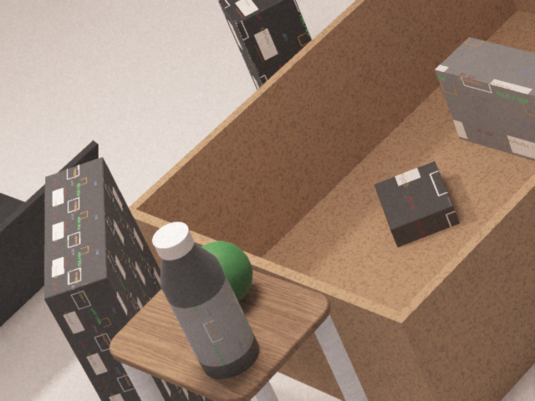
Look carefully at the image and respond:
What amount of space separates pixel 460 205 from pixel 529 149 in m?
0.096

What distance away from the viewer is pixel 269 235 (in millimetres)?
2191

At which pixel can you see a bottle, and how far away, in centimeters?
[204,304], 157.3 centimeters

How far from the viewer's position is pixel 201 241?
6.449 ft

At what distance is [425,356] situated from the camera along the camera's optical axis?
1.806m

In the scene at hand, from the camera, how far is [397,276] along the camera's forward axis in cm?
208.8

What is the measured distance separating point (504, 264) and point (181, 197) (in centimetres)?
39.5

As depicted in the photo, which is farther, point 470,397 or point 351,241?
point 351,241

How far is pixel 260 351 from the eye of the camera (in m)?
1.633

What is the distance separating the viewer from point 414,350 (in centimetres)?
179.3

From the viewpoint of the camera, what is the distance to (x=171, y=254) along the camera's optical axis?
1.553m

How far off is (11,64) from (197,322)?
1.201 metres

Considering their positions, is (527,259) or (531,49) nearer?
(527,259)

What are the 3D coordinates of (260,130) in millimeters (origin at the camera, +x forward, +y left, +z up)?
(2142, 8, 75)

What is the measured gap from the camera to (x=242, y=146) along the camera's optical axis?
212.9cm

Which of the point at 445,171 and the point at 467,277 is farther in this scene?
the point at 445,171

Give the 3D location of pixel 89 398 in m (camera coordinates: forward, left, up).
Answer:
(2.113, 0.190, -0.211)

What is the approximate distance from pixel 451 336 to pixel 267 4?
0.551 meters
